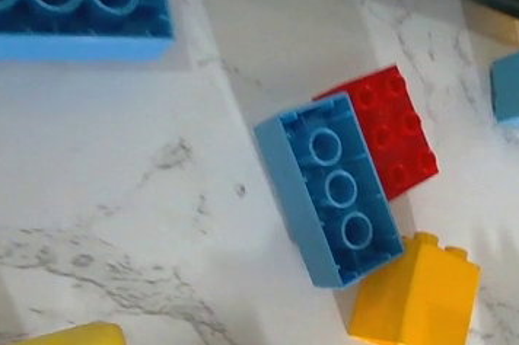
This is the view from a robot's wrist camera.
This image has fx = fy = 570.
Would it be a mistake to describe the yellow lego located at (x=413, y=309) as being to the right of the blue oblong lego located at (x=312, y=146) in this photo?
(A) no
(B) yes
(A) no

If I add a logo on one half, which half keeps it off the yellow lego located at (x=413, y=309), right or left?
(A) left
(B) right
(A) left

Scanning this photo from bottom to top, which of the yellow lego located at (x=413, y=309) or the blue oblong lego located at (x=312, y=146) do you reach last?
(A) the yellow lego
(B) the blue oblong lego
(B) the blue oblong lego

